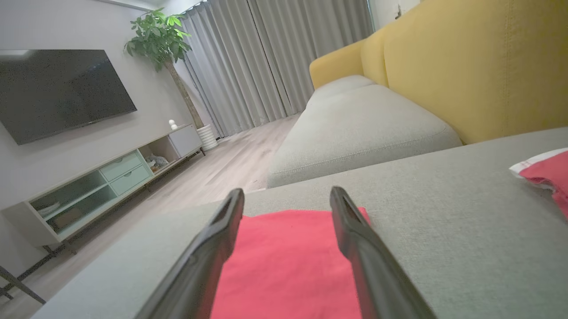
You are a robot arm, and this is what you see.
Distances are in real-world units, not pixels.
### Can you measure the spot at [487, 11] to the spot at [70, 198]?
Approximately 8.3 feet.

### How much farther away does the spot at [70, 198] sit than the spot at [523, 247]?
Approximately 5.0 feet.

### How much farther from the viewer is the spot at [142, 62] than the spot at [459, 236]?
Approximately 8.7 feet.

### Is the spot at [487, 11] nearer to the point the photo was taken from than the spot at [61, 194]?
Yes.

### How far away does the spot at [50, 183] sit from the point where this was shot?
Approximately 5.6 feet.

